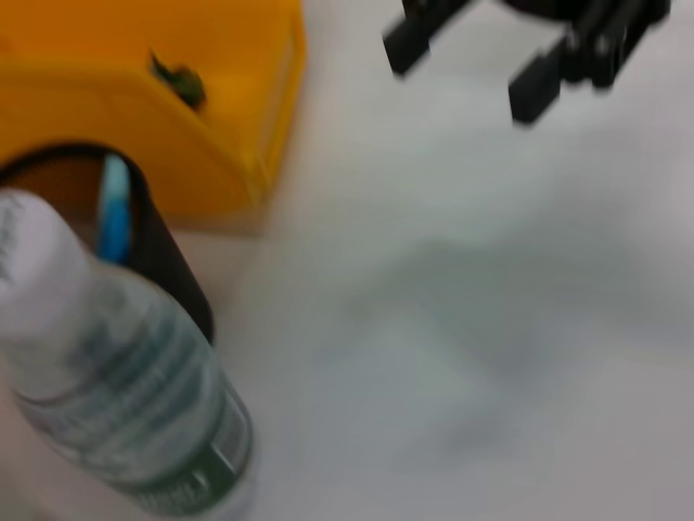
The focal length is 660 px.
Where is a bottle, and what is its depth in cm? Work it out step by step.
Pixel: (120, 380)
Edge pixels: (47, 439), (160, 287)
Apparent span = √((160 − 47)² + (439 − 287)²) = 189 px
Real span ≈ 5.5 cm
Distance = focal length × real span ÷ apparent span = 660 × 5.5 ÷ 189 = 19.2 cm
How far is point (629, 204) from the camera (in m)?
0.345
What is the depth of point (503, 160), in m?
0.368
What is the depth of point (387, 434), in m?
0.293
